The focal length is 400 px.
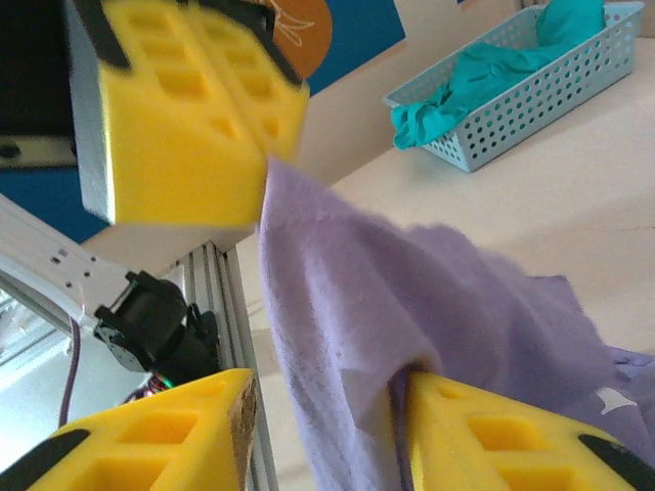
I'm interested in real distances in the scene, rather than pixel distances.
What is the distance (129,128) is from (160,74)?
0.015m

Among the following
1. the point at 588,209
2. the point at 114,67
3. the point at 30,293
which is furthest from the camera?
the point at 30,293

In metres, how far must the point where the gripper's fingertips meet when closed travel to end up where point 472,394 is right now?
0.032

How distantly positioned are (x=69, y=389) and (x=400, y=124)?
492mm

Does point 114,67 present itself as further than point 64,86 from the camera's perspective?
No

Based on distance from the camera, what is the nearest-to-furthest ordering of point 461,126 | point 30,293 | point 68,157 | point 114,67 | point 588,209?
1. point 114,67
2. point 68,157
3. point 588,209
4. point 461,126
5. point 30,293

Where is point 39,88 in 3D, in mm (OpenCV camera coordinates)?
(-84, -46, 116)

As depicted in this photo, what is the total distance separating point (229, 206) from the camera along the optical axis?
0.086m

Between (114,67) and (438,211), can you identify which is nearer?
(114,67)

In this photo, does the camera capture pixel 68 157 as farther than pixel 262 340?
No

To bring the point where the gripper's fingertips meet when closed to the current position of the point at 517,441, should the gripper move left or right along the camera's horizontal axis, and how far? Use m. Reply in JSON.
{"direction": "right", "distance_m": 0.032}

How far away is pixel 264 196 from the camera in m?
0.084

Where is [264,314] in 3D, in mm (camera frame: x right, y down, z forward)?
(-80, 91, 528)

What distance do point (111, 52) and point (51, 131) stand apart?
0.199 ft

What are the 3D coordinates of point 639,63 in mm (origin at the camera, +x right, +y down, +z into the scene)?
(431, -250, 548)

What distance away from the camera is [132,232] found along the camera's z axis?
0.711m

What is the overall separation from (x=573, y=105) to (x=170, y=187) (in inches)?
23.99

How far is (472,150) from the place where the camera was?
521 mm

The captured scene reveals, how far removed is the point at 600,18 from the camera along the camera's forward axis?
0.540m

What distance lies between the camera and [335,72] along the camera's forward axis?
26.84 inches

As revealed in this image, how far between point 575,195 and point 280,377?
37.5 centimetres

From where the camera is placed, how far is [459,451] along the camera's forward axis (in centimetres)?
6.0

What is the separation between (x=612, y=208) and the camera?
1.302ft

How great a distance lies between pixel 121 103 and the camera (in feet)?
0.258

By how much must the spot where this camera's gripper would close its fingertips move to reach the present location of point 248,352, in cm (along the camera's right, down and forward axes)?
(-9.6, 9.7, 39.8)

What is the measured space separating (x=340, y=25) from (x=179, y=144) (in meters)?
0.663

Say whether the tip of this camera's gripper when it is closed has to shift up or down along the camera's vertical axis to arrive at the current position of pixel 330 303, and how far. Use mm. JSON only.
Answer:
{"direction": "up", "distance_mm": 22}
